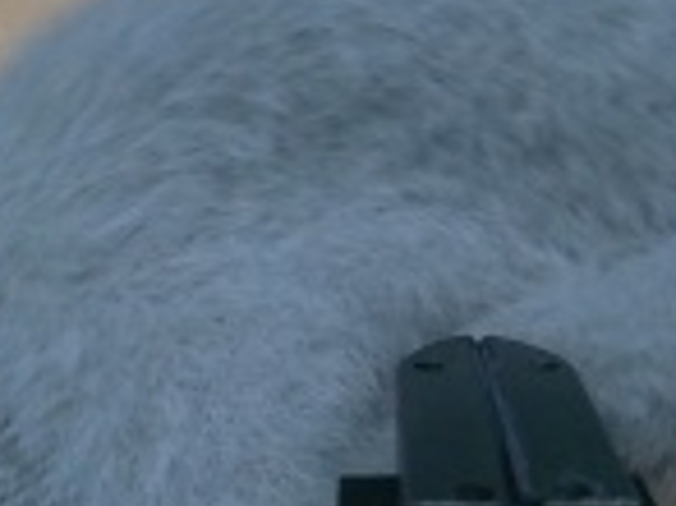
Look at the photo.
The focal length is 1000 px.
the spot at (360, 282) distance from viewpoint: 4.6 inches
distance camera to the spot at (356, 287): 4.6 inches
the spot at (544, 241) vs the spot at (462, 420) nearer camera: the spot at (462, 420)
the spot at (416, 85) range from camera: 4.9 inches
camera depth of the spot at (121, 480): 4.3 inches
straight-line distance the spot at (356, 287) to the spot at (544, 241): 0.9 inches
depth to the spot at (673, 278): 4.0 inches
